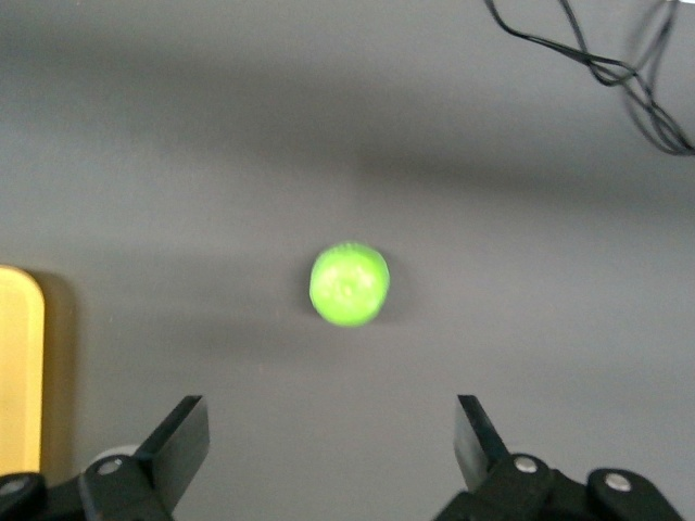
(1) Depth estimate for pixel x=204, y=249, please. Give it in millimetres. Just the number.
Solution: 419
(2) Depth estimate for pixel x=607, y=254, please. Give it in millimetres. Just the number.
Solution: 415
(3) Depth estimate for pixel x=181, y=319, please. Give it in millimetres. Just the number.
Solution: 429
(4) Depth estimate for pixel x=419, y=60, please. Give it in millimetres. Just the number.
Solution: 393
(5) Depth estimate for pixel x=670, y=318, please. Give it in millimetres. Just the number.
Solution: 423
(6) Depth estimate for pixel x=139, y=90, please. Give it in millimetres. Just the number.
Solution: 400
